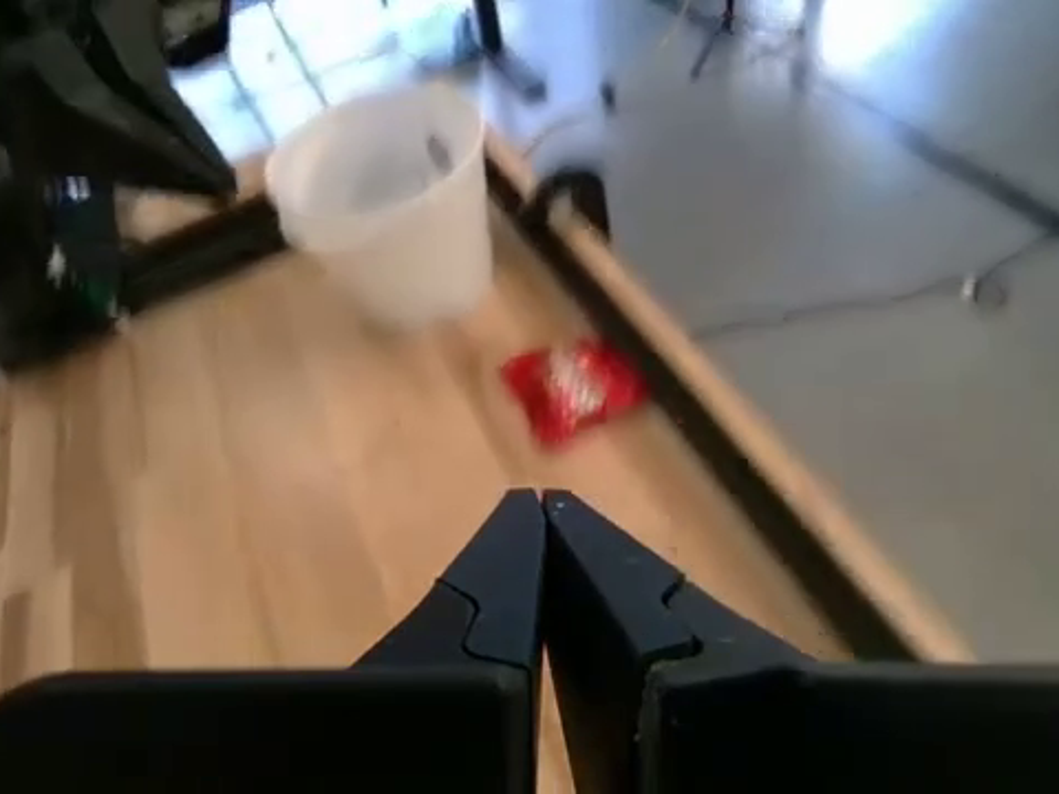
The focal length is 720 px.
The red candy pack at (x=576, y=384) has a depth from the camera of 429 mm.
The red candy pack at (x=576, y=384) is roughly 66 mm across.
